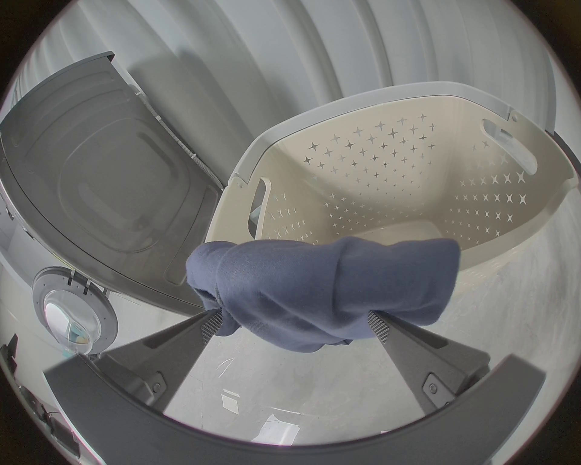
How far is the surface at 152,216 from me, looking through this camera?
=> 26.3 centimetres
the depth at the surface at 243,131?
=> 46.2 centimetres
the camera and the surface at 310,208 more than 56 centimetres apart? Write 1 for yes and 0 for no.
=> 0
How far does the camera sit from the surface at 382,130?
=> 21.3 centimetres
